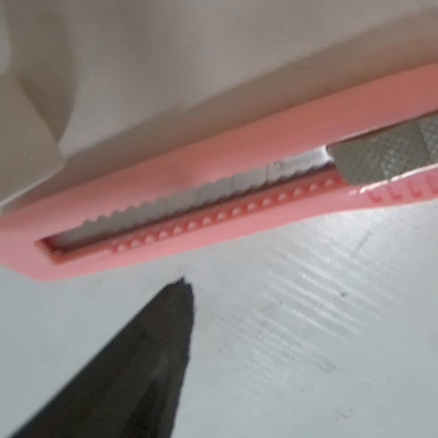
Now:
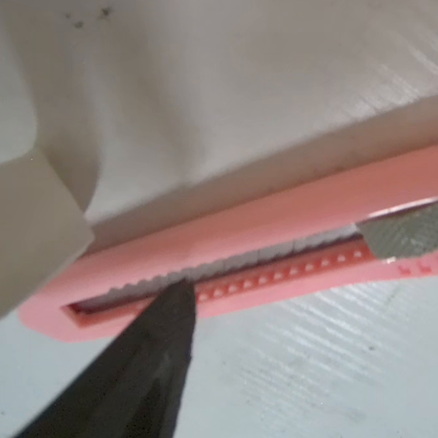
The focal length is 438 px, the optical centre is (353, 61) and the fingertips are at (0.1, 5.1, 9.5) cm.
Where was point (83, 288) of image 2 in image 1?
[56, 222]
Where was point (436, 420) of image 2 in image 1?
[406, 368]
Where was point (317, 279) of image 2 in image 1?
[290, 208]
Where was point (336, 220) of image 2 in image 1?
[309, 146]
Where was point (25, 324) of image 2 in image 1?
out of view
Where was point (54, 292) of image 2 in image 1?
[27, 225]
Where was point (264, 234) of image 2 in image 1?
[238, 163]
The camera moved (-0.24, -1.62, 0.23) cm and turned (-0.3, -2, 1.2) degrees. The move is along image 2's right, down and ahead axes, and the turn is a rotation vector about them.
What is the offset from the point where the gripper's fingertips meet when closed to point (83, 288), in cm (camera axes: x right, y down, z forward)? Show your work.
In image 1: (56, 222)
Lens distortion: small
Without the rotation = (56, 222) rotated by (0.3, 2, -1.2) degrees = (82, 222)
Disparity in y = 222 - 288 = -66 px
Pixels from centre = 222 - 61 = 161 px
Depth = (focal length * move down - pixels from centre * move ahead) / disparity = (438 * (-1.62) - 161 * 0.23) / (-66) = (-709.56 - 37.03) / (-66) = -746.59 / (-66) = 11.3 cm
Right of the camera ~ -7.0 cm
Down from the camera ~ 5.5 cm
From the fingertips = (right, down, depth) - fingertips = (-7.0, 5.5, 11.3) - (0.1, 5.1, 9.5) = (-7.1, 0.4, 1.8) cm
Between the fingers? no
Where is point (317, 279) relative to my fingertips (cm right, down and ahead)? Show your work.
In image 1: (290, 208)
Lens distortion: small
Without the rotation = (290, 208) rotated by (0.3, 2, -1.2) degrees = (309, 206)
Disparity in y = 206 - 279 = -73 px
Pixels from centre = 206 - 61 = 145 px
Depth = (focal length * move down - pixels from centre * move ahead) / disparity = (438 * (-1.62) - 145 * 0.23) / (-73) = (-709.56 - 33.35) / (-73) = -742.91 / (-73) = 10.2 cm
Right of the camera ~ -0.8 cm
Down from the camera ~ 4.7 cm
From the fingertips = (right, down, depth) - fingertips = (-0.8, 4.7, 10.2) - (0.1, 5.1, 9.5) = (-0.9, -0.4, 0.7) cm
Between the fingers? maybe
